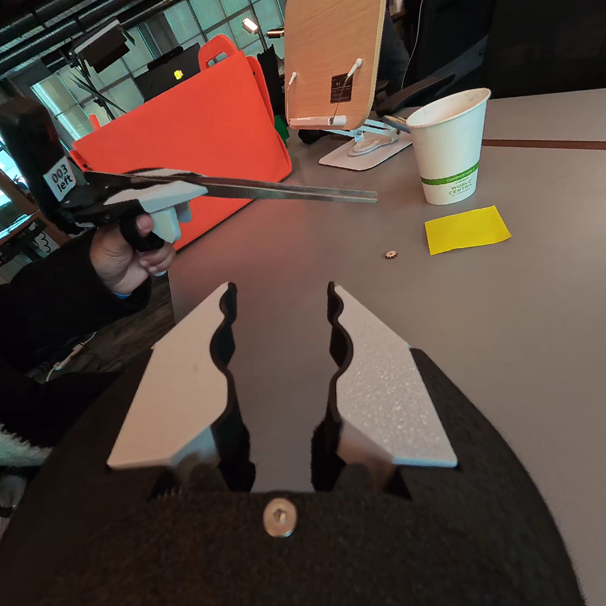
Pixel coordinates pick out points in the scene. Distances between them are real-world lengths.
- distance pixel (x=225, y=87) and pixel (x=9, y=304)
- Approximately 57.2 cm
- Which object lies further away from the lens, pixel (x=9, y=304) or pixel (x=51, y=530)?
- Pixel (x=9, y=304)
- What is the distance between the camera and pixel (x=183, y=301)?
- Approximately 51.2 cm
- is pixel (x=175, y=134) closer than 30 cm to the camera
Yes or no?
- No
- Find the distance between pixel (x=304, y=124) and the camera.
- Approximately 63.7 cm
